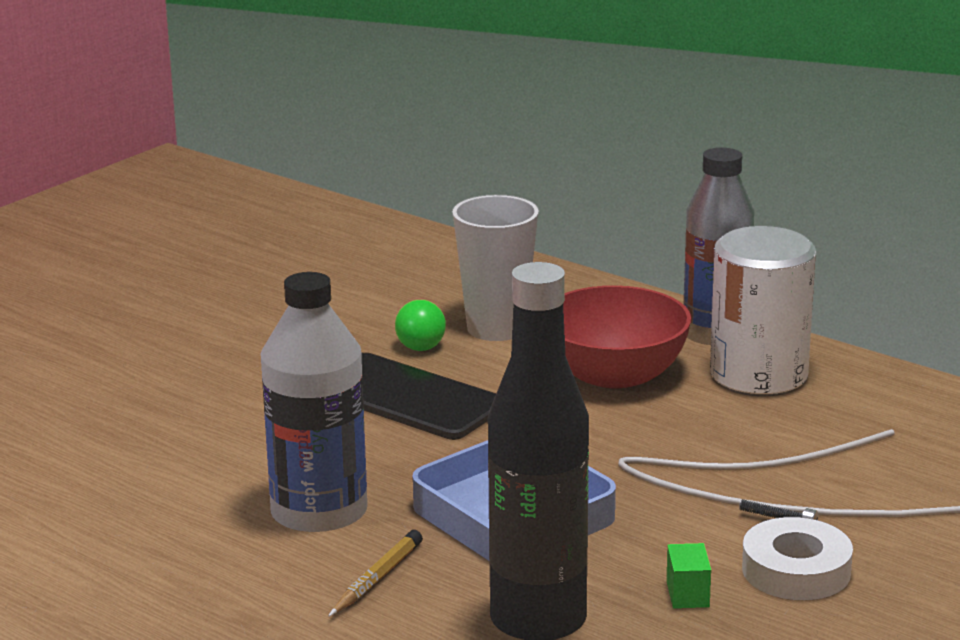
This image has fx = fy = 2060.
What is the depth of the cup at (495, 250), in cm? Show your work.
True span ≈ 11.5 cm
Endpoints: (495, 195), (495, 340)
Span in pixels = 340 - 195 = 145 px
Distance = focal length * true span / span in pixels = 2060 * 11.5 / 145 = 163.4 cm
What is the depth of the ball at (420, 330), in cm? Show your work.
True span ≈ 3.9 cm
Endpoints: (420, 300), (420, 350)
Span in pixels = 350 - 300 = 50 px
Distance = focal length * true span / span in pixels = 2060 * 3.9 / 50 = 160.7 cm
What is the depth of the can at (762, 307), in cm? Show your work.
True span ≈ 12.6 cm
Endpoints: (759, 395), (766, 226)
Span in pixels = sqrt((766 - 759)^2 + (395 - 226)^2) = 169 px
Distance = focal length * true span / span in pixels = 2060 * 12.6 / 169 = 153.6 cm
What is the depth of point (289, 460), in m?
1.350
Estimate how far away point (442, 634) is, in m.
1.258
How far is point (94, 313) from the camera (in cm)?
168.5
